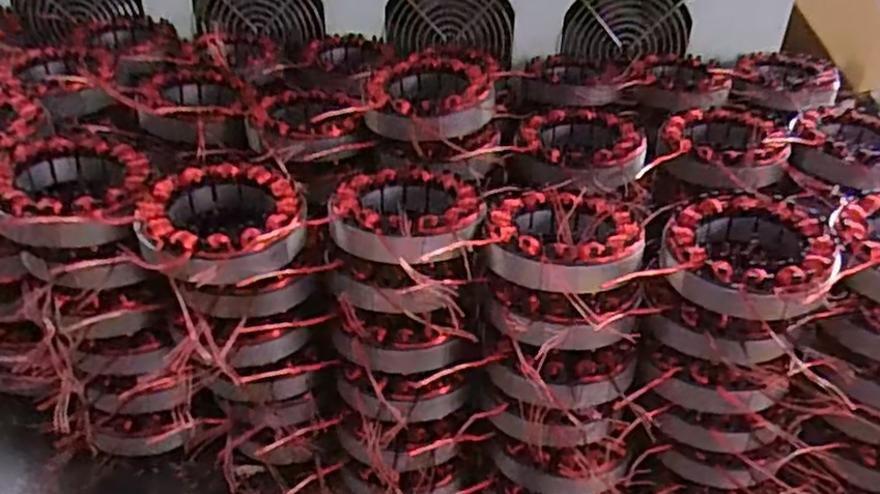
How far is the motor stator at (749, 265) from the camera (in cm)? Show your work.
Edge pixels: (658, 257), (841, 257)
Physical size ≈ 9.7 cm
Size in pixels = 841 - 658 = 183 px
Focal length ≈ 730 px
Depth = focal length × physical size / size in pixels = 730 × 9.7 / 183 = 38.7 cm
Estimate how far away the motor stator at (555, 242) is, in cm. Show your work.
Edge pixels: (484, 233), (643, 250)
Physical size ≈ 8.9 cm
Size in pixels = √((643 - 484)² + (250 - 233)²) = 160 px
Depth = focal length × physical size / size in pixels = 730 × 8.9 / 160 = 40.6 cm
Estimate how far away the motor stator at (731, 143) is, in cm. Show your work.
Edge pixels: (656, 144), (790, 153)
Physical size ≈ 9.3 cm
Size in pixels = √((790 - 656)² + (153 - 144)²) = 134 px
Depth = focal length × physical size / size in pixels = 730 × 9.3 / 134 = 50.7 cm
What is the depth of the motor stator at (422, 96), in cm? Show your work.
Edge pixels: (365, 97), (495, 97)
Physical size ≈ 8.7 cm
Size in pixels = 495 - 365 = 130 px
Depth = focal length × physical size / size in pixels = 730 × 8.7 / 130 = 48.9 cm
